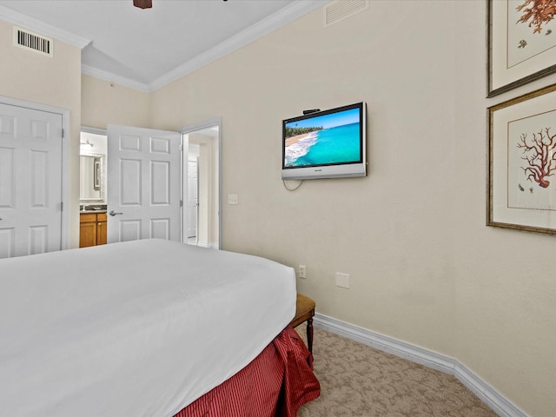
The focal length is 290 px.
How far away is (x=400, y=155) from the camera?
209cm

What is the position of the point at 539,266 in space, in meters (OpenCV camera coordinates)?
(1.22, 0.27, 1.34)

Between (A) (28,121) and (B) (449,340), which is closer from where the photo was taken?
(B) (449,340)

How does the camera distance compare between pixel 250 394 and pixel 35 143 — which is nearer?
pixel 250 394

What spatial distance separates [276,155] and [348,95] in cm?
87

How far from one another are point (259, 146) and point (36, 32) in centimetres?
258

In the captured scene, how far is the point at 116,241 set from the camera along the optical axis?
3.55 m

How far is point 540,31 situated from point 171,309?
1.96m

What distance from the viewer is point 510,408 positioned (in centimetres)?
143

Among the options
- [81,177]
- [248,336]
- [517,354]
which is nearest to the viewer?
[248,336]

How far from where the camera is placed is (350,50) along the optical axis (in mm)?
2342

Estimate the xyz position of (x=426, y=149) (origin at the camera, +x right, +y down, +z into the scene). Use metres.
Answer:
(1.01, -0.40, 1.97)

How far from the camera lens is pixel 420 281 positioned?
2.00m

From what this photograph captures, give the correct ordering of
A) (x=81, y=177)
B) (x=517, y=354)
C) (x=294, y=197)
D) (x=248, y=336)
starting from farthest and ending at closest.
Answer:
(x=81, y=177), (x=294, y=197), (x=517, y=354), (x=248, y=336)

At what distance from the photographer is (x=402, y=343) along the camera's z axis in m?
2.08

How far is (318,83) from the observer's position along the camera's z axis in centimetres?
254

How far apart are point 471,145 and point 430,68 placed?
2.04 feet

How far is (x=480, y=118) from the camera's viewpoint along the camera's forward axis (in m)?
1.67

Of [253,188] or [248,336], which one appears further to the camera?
[253,188]

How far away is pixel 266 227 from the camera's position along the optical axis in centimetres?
295

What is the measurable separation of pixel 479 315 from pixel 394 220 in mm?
767

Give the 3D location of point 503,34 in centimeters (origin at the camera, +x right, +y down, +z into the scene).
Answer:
(118, -91, 150)

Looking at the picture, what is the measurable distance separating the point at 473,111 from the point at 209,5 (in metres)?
2.43
